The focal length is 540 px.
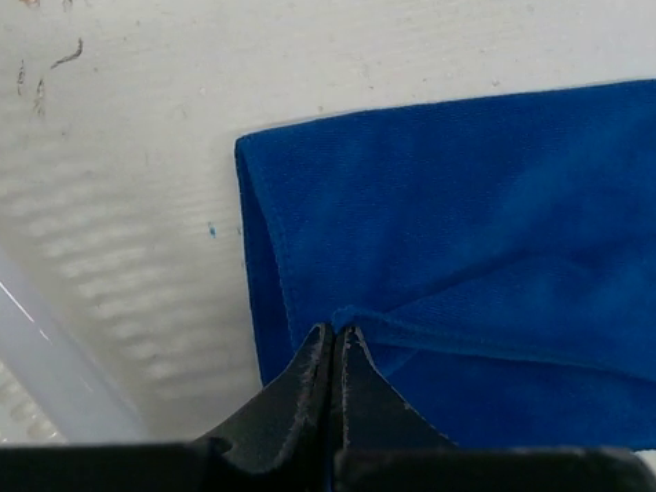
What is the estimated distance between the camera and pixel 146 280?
219 mm

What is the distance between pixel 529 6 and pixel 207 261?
175 millimetres

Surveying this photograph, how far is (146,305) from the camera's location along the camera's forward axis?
0.716 ft

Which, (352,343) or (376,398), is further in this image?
(352,343)

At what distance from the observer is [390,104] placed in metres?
0.223

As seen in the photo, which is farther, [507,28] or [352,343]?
[507,28]

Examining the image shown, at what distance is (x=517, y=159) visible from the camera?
0.710ft

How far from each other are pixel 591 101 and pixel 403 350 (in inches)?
5.23

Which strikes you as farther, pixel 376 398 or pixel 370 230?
pixel 370 230

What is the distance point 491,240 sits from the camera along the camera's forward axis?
0.710 ft

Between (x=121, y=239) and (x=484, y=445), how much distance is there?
0.168 m

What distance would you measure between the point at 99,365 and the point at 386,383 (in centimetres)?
15.5

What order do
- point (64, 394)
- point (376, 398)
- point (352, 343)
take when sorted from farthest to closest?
1. point (64, 394)
2. point (352, 343)
3. point (376, 398)

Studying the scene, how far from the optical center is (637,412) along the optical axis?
8.58 inches

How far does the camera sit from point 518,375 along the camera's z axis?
0.216m

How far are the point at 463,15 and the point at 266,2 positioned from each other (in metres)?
0.083

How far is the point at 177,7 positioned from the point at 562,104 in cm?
16.5

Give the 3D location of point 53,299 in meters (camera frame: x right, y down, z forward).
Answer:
(-0.107, 0.021, 0.216)

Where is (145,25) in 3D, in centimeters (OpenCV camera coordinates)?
(-7.4, -8.9, 22.2)

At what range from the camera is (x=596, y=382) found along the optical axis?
217 millimetres

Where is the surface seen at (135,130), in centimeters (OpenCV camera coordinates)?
(-7.7, -4.6, 22.0)

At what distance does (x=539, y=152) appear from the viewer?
0.710ft

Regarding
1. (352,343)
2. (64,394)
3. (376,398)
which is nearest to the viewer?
(376,398)
